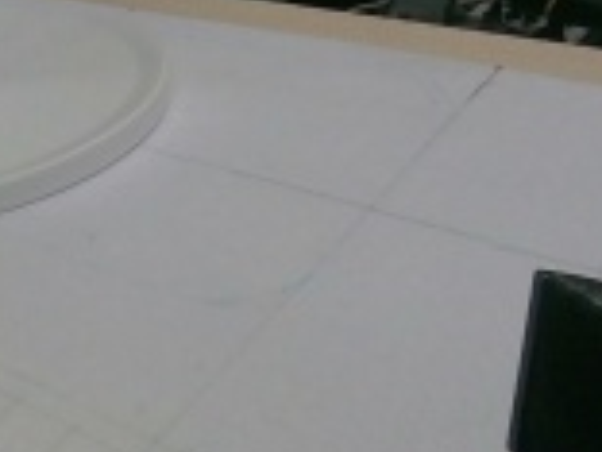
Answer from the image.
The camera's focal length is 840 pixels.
Please report the distance between the lens and the surface at <569, 214>. (Unit: cm) No need to be exact. -> 29 cm
Guess how far the surface at <546, 21> is from the lens. (Unit: cm) No need to be exact. -> 112 cm
What's the z-distance of the surface at <218, 137> from the camera (cm)? No need to be exact. -> 34 cm
In three-dimensional space, how far apart are the surface at <569, 214> and the surface at <40, 353> (cm)? No need to be exact. -> 17 cm
